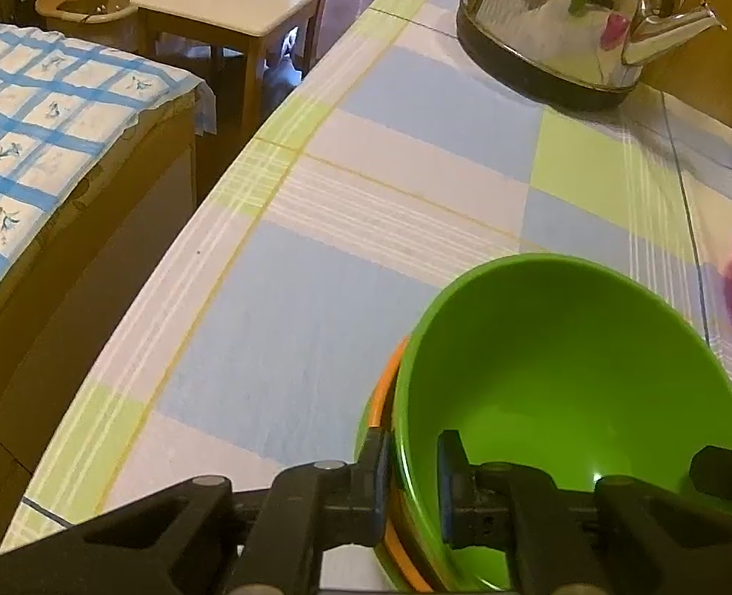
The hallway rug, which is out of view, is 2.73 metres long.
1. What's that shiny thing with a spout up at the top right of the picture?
It's a shiny metal kettle with a dark base.
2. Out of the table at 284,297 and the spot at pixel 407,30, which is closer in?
the table at 284,297
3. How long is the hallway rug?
The hallway rug is 2.73 metres long.
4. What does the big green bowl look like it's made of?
Smooth, glossy plastic
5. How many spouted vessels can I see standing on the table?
Just one
